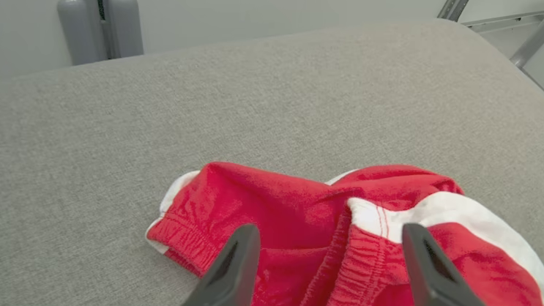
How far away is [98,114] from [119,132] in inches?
1.00

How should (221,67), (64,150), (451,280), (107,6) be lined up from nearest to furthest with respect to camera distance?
(451,280) → (64,150) → (221,67) → (107,6)

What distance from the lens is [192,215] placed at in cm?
21.2

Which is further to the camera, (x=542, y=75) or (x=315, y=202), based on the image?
(x=542, y=75)

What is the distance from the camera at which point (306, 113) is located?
0.341m

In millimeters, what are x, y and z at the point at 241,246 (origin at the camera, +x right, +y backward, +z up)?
(-8, -98, -25)

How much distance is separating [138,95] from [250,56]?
0.124 m

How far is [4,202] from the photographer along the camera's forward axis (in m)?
0.238

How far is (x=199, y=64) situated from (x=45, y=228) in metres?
0.201

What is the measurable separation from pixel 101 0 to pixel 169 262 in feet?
1.732

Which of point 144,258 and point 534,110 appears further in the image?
point 534,110

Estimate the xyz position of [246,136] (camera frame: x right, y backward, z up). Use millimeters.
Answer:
(-20, -307, 13)

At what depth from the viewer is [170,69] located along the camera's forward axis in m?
0.356

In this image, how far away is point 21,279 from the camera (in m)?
0.207

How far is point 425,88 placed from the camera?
412 mm

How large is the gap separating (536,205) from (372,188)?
0.256 metres

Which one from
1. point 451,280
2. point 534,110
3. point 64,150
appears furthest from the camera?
point 534,110

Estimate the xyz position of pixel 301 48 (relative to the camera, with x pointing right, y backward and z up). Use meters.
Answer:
(0.035, -0.425, 0.116)

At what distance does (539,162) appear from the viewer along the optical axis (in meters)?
0.368

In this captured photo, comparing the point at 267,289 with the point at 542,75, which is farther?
the point at 542,75

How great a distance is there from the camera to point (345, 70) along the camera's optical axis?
406 mm

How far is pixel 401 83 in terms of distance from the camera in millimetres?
410

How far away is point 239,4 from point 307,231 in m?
0.639
